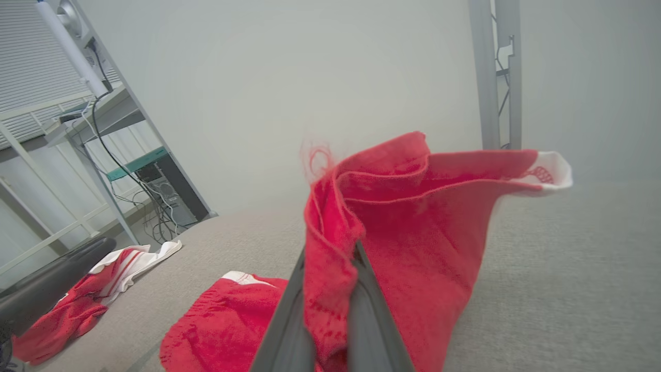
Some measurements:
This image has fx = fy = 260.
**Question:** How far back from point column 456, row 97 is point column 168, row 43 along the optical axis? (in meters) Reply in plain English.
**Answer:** Relative to the camera, point column 168, row 43 is deeper than point column 456, row 97 by 0.176 m.

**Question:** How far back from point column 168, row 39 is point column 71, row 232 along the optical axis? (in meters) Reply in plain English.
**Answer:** Relative to the camera, point column 71, row 232 is deeper than point column 168, row 39 by 1.291 m.

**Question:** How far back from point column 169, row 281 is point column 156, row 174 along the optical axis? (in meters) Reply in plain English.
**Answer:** Relative to the camera, point column 156, row 174 is deeper than point column 169, row 281 by 1.157 m.

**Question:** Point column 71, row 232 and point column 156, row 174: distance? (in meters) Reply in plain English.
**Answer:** The 3D distance between point column 71, row 232 and point column 156, row 174 comes to 1.167 m.

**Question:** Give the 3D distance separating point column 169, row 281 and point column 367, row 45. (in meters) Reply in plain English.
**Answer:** Taking depth into account, point column 169, row 281 and point column 367, row 45 are 0.563 m apart.

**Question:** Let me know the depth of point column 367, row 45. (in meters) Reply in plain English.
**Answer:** The estimated depth of point column 367, row 45 from the camera is 0.513 m.

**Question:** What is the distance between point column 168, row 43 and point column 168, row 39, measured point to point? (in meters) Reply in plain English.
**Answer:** The vector from point column 168, row 43 to point column 168, row 39 has a length of 0.011 m.

